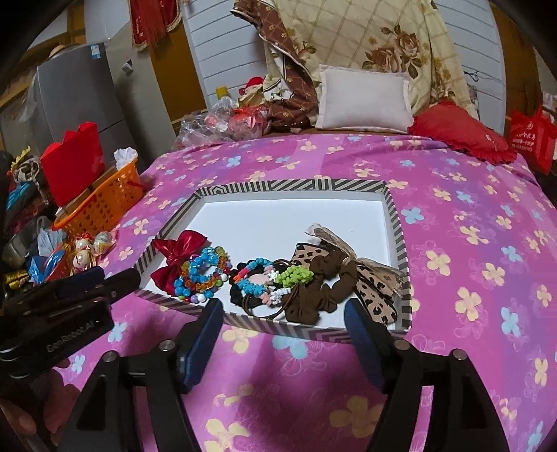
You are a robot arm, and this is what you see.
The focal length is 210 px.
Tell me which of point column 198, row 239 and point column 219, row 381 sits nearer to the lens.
point column 219, row 381
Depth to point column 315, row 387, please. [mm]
roughly 149 millimetres
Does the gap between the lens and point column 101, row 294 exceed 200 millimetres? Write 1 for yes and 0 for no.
0
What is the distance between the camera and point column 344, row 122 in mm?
roughly 722 millimetres
